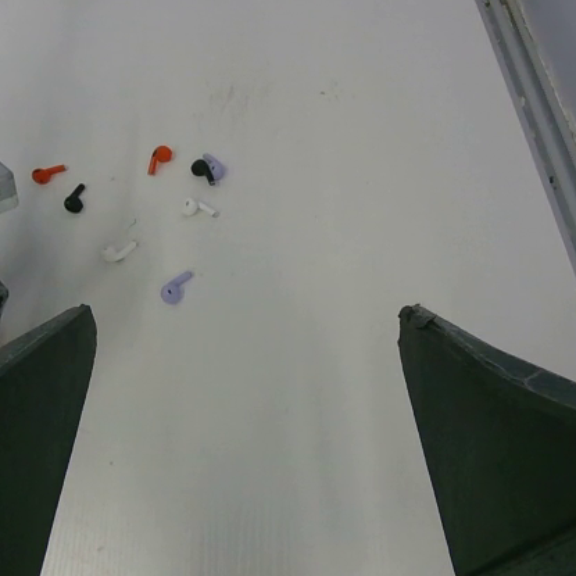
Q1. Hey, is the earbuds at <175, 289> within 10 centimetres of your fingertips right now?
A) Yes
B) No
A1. B

